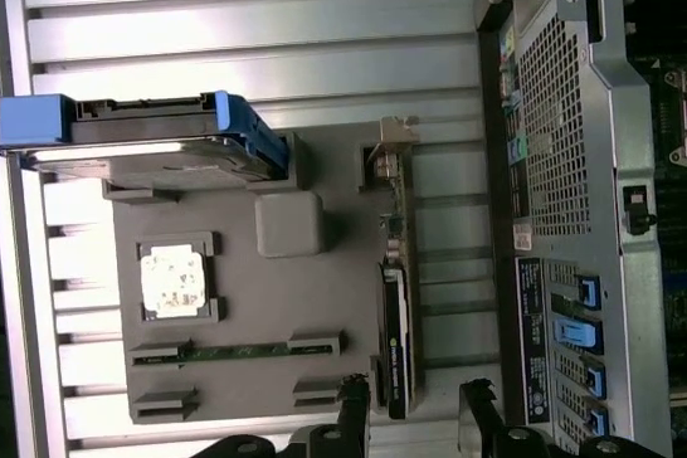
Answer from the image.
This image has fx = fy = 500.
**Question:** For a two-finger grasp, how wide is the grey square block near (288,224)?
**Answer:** Around 2.9 centimeters across.

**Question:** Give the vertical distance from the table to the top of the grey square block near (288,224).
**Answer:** Its top is 14.5 centimeters up.

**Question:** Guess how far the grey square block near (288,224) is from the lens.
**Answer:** About 21.9 centimeters.

